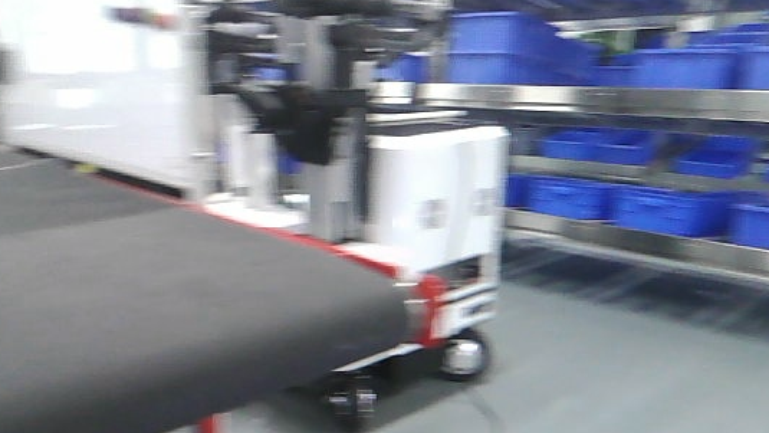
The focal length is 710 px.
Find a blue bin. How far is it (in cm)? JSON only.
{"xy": [682, 213], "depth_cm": 291.1}
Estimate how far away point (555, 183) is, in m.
3.325
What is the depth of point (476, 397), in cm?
233.2
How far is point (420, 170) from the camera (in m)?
1.965
